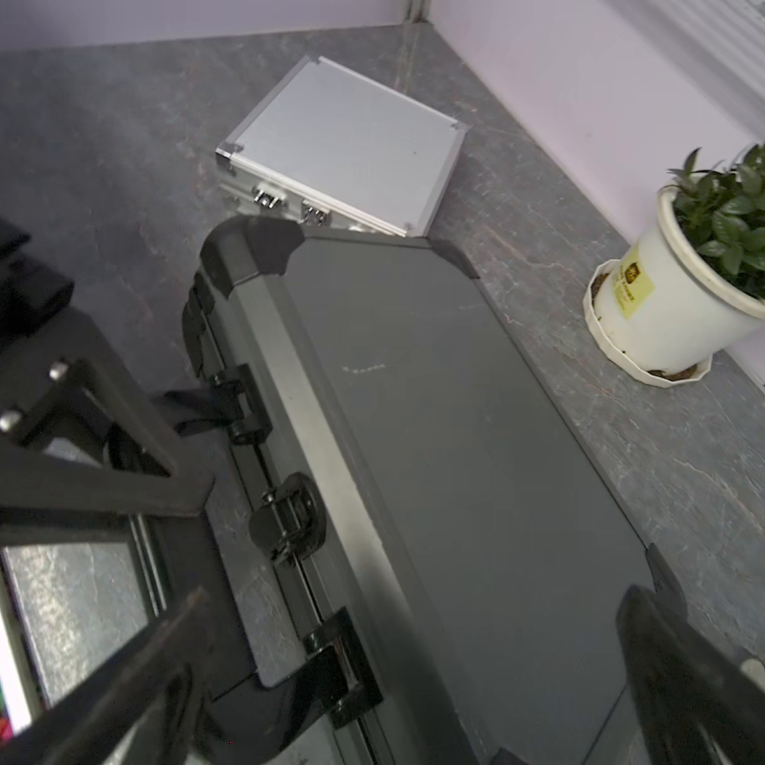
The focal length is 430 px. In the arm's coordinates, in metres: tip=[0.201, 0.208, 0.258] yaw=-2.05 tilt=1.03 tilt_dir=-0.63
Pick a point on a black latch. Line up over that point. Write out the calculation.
Black latch: at (335, 662)
Spot straight below the gripper: (359, 631)
Error right in the image ≈ -0.007 m
Error up in the image ≈ -0.010 m
Image right, in the arm's axes = (cos(yaw), sin(yaw)) = (cos(-2.05), sin(-2.05)) = (-0.461, -0.887)
Image up, in the arm's axes = (-sin(yaw), cos(yaw)) = (0.887, -0.461)
Move = error right · image right + error up · image up = -0.007 · (-0.461, -0.887) + (-0.010) · (0.887, -0.461) = (-0.006, 0.011) m
Target = tip + move = (0.201, 0.208) + (-0.006, 0.011) = (0.195, 0.219) m
Length of the move = √((-0.006)² + 0.011²) = 0.013 m
Already lined up (within 0.02 m)? 0.013 < 0.02, so yes
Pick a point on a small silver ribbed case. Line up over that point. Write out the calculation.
Small silver ribbed case: at (349, 166)
Spot straight below the gripper: (359, 631)
Error right in the image ≈ -0.030 m
Error up in the image ≈ 0.380 m
Image right, in the arm's axes = (cos(yaw), sin(yaw)) = (cos(-2.05), sin(-2.05)) = (-0.461, -0.887)
Image up, in the arm's axes = (-sin(yaw), cos(yaw)) = (0.887, -0.461)
Move = error right · image right + error up · image up = -0.030 · (-0.461, -0.887) + 0.380 · (0.887, -0.461) = (0.351, -0.149) m
Target = tip + move = (0.201, 0.208) + (0.351, -0.149) = (0.552, 0.059) m
Length of the move = √(0.351² + (-0.149)²) = 0.381 m
Already lined up (within 0.02 m)? 0.381 ≥ 0.02, so no
